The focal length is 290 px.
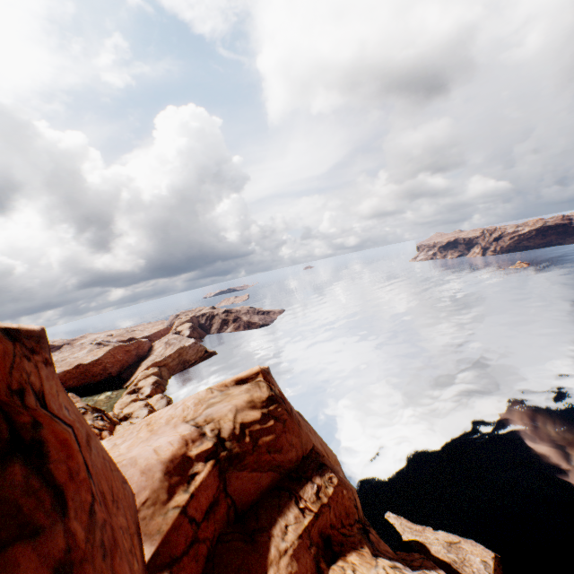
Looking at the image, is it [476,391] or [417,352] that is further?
[417,352]

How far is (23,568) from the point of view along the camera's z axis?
277 cm

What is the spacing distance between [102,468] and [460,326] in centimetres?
8167

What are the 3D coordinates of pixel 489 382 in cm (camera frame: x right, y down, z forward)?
(3332, 1574, 4728)

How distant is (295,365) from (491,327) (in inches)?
1866

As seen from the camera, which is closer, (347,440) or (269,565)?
(269,565)

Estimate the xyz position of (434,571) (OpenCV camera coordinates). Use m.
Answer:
(8.06, 15.56, 15.68)

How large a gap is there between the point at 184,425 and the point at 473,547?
26.9 meters

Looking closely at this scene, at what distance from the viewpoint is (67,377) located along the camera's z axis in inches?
3014

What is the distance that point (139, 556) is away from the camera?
695cm

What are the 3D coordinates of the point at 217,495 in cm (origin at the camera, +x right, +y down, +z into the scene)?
(-340, 1019, 1402)

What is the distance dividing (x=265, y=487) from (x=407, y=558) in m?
10.5

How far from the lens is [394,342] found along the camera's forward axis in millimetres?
72500

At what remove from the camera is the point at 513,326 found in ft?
217

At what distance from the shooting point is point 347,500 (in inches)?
634

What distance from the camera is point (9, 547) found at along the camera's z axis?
282 centimetres

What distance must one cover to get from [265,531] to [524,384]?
1940 inches

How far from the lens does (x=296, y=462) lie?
1786cm

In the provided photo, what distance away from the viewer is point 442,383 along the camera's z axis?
50.0 metres

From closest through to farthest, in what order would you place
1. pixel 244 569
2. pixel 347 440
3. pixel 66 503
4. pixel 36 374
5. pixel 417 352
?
pixel 66 503, pixel 36 374, pixel 244 569, pixel 347 440, pixel 417 352

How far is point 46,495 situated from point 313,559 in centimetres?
1442

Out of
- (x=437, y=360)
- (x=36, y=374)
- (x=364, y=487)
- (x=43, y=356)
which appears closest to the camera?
(x=36, y=374)

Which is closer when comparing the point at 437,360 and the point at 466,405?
the point at 466,405
